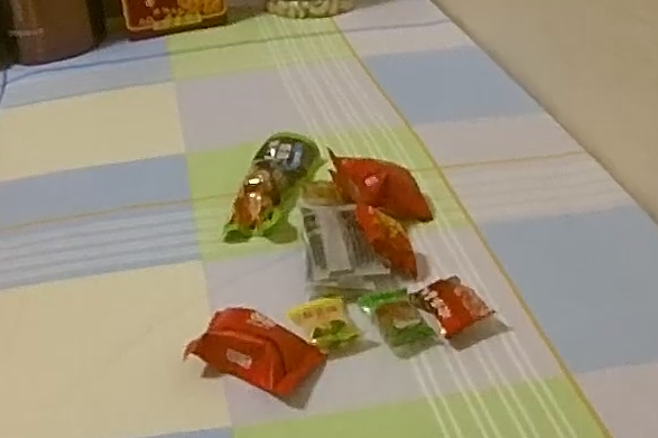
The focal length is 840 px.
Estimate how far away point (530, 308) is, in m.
0.464
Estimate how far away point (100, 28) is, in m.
0.829
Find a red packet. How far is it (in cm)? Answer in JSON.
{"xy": [248, 346], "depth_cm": 42.3}
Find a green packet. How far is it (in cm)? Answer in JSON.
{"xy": [279, 169], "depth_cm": 56.8}
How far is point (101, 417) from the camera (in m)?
0.414
